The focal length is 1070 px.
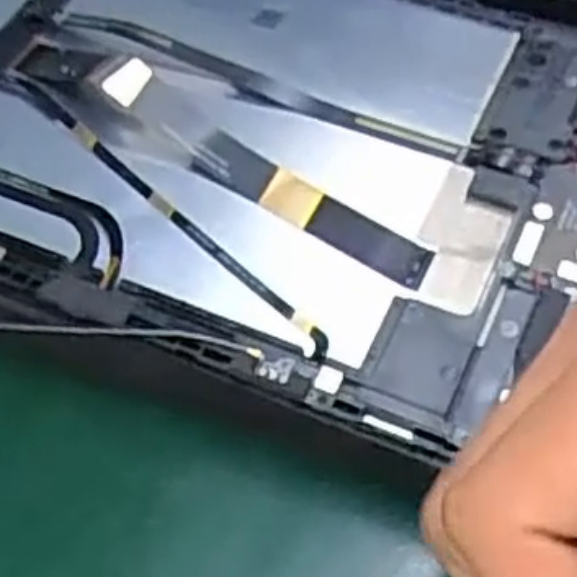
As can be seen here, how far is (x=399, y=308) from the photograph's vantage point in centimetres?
26.1

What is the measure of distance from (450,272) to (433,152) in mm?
42

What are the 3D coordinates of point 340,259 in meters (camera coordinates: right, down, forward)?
(0.014, -0.008, 0.277)

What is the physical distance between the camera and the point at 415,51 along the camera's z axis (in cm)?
32.2

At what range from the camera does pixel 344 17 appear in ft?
1.076

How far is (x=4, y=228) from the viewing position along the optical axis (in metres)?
0.282

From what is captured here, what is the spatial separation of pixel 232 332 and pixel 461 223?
0.224 ft

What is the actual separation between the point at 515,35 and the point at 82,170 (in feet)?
0.448

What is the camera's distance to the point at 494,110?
29.9 cm

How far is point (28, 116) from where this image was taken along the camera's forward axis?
30.6 centimetres

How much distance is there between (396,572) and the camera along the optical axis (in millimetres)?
251

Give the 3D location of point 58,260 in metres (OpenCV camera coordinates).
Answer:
(-0.059, -0.007, 0.275)

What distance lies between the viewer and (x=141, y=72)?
0.299 metres

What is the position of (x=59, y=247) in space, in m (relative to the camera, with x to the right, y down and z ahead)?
(-0.060, -0.011, 0.278)

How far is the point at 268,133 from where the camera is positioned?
304 millimetres

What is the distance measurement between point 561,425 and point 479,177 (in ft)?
0.383

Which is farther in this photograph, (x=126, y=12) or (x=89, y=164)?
(x=126, y=12)

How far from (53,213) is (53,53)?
6.3cm

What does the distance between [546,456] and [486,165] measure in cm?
12.4
